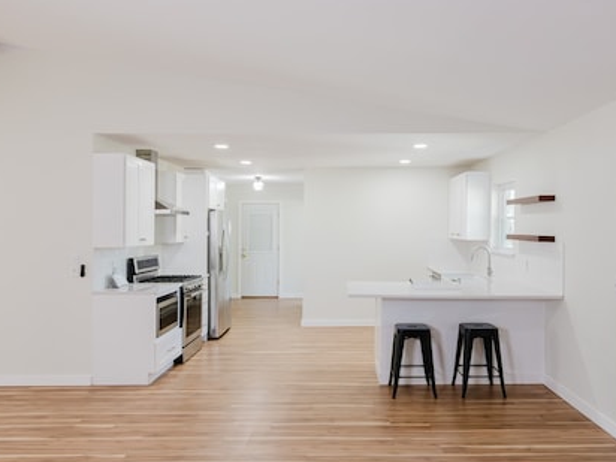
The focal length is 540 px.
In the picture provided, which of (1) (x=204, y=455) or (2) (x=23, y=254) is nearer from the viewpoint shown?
(1) (x=204, y=455)

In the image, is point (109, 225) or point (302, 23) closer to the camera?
point (302, 23)

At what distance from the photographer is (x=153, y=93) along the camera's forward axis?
5.12 m

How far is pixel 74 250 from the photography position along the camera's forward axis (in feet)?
16.8

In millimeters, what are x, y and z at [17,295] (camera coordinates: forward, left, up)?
(5121, 2686, -606)

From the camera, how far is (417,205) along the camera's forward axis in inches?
318

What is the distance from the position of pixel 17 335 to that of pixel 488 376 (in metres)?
4.41

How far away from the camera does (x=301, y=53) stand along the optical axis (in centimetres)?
385

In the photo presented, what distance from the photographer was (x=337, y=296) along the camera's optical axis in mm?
8131

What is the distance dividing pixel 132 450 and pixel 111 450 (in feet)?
0.46

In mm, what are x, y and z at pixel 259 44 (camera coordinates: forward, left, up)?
(3823, 328, 1288)

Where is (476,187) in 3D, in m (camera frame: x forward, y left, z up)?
(6.71, -2.14, 0.54)

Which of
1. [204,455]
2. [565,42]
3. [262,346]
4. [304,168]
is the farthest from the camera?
[304,168]

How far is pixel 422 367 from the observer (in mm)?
5025

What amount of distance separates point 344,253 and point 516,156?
10.3ft

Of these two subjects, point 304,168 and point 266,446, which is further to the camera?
point 304,168

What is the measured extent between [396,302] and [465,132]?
5.68 ft

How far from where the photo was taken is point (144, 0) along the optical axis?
3.43 m

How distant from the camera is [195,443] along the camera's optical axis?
3628 millimetres

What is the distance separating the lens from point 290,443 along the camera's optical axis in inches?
142

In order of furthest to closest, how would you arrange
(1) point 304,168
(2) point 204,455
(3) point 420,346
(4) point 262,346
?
1. (1) point 304,168
2. (4) point 262,346
3. (3) point 420,346
4. (2) point 204,455

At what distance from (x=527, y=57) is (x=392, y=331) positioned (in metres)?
2.78

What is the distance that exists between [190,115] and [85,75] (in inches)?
40.2
